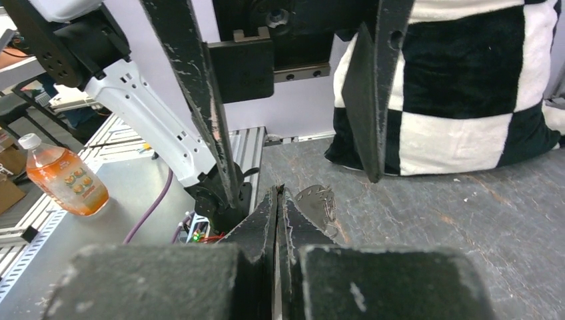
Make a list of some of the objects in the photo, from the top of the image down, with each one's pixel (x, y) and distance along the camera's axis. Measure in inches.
1. black and white checkered pillow: [472, 77], 16.4 in
2. orange juice bottle: [58, 171], 22.2 in

